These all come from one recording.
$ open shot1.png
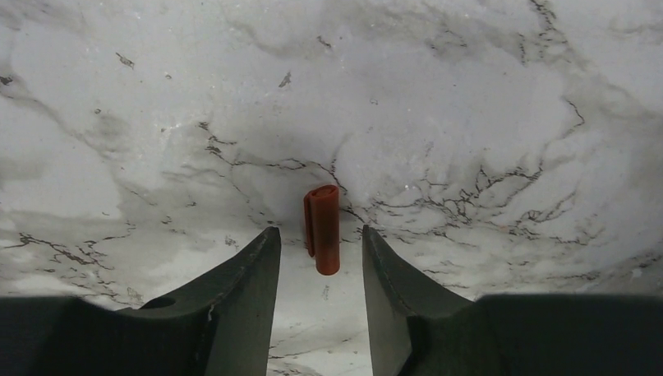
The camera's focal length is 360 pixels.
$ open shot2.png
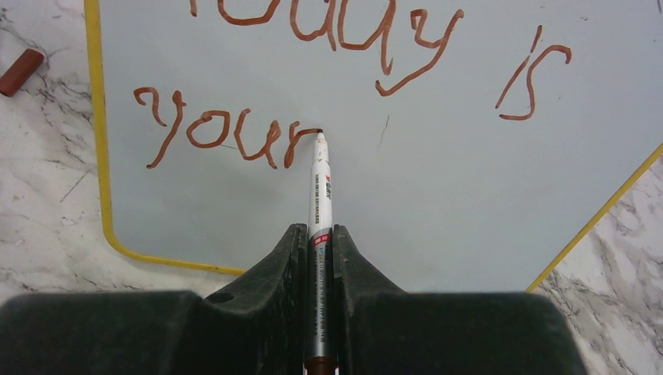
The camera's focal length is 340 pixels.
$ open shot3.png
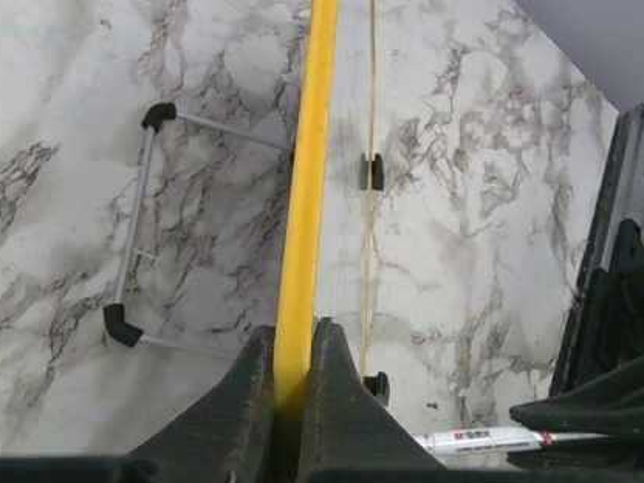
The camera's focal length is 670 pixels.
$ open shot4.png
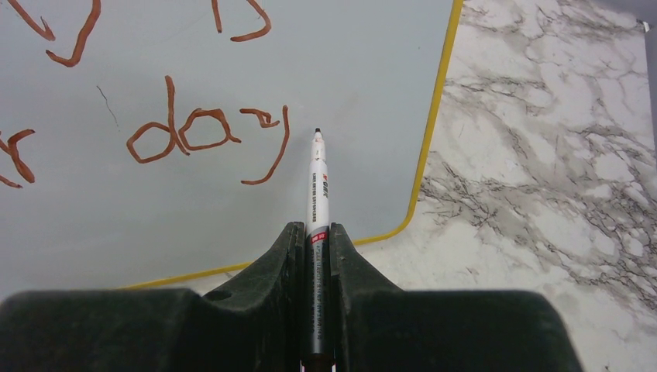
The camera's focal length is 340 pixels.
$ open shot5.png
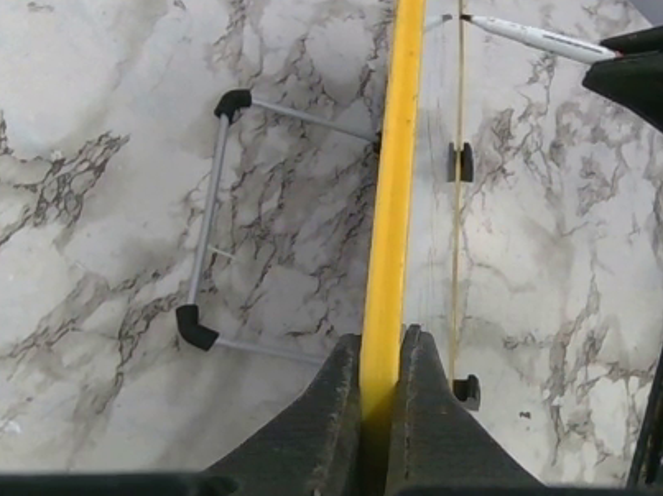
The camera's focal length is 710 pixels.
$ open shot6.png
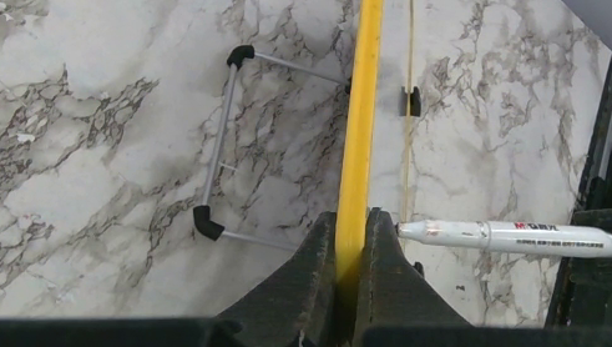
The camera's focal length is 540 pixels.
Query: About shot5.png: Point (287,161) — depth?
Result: Its depth is about 42.8 cm.
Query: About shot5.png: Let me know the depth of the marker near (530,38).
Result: Somewhere near 35.5 cm.
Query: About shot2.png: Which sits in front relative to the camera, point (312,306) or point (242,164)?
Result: Point (312,306).
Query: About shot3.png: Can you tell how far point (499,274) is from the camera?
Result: 54.4 cm.
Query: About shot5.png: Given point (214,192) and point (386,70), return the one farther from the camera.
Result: Farther: point (386,70)
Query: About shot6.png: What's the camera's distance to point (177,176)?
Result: It's about 37.2 cm away.
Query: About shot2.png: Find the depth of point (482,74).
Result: Approximately 18.6 cm.
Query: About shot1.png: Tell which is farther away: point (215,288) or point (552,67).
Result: Point (552,67).
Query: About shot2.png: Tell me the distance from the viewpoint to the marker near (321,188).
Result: Close to 15.3 cm.
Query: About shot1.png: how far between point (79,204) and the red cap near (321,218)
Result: I get 9.9 cm.
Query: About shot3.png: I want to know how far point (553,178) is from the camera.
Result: About 65.3 cm.
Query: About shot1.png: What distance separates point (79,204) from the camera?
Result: Estimated at 14.5 cm.
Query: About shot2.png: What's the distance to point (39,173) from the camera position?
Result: Looks like 25.3 cm.
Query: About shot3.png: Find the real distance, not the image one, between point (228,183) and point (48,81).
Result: 11.9 cm or so.
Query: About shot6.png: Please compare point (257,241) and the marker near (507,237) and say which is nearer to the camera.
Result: That's the marker near (507,237).
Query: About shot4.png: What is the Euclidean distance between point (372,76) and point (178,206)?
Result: About 14.1 cm, straight-line.
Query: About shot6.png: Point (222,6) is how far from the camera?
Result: The camera is 44.7 cm from point (222,6).
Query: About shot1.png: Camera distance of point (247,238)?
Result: Approximately 15.9 cm.
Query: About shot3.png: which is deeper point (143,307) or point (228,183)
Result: point (228,183)
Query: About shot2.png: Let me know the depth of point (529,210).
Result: It's roughly 24.7 cm from the lens.
